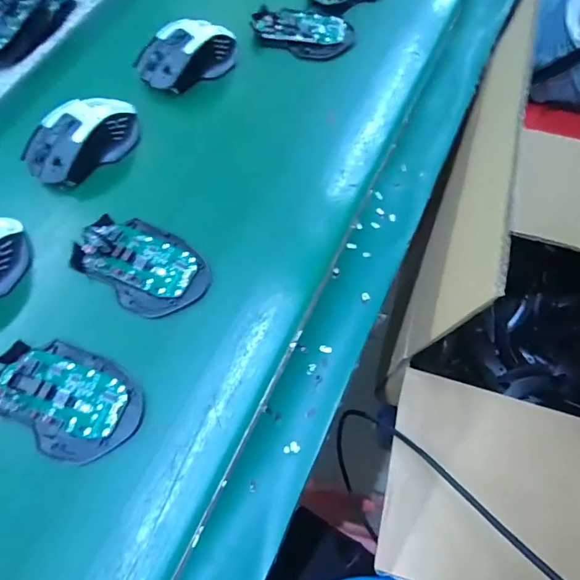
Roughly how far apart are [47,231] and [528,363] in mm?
588

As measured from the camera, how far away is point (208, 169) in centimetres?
40.0

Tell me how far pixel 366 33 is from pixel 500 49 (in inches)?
5.78

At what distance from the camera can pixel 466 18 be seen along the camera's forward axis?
48.5 centimetres

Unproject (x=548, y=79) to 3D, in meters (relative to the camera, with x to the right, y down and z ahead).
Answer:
(0.463, -0.377, 0.753)

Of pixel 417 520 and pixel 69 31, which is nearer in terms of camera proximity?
pixel 417 520

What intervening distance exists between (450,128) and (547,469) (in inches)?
13.02

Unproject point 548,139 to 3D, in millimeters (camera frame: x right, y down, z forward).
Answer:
(317, -185, 517)

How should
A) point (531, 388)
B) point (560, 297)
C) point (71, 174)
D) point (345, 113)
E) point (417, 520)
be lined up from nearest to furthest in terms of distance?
point (417, 520), point (71, 174), point (345, 113), point (531, 388), point (560, 297)

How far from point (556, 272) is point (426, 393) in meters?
0.35

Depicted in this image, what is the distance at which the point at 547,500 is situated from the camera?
36.4 centimetres

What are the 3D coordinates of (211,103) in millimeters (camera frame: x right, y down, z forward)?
(-82, -195, 440)

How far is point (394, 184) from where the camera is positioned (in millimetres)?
395

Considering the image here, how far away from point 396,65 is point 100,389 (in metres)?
0.43

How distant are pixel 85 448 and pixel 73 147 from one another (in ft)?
0.85

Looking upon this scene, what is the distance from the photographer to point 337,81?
1.481 feet

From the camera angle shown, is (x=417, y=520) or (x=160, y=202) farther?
(x=160, y=202)

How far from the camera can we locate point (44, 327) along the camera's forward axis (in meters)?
0.34

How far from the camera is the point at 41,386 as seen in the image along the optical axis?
1.011 feet

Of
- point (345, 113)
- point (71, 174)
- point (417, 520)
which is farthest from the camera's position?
point (345, 113)

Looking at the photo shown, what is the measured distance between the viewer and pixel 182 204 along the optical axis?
38.3 cm

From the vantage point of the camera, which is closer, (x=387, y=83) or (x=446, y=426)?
(x=446, y=426)

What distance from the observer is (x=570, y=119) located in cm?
78.8
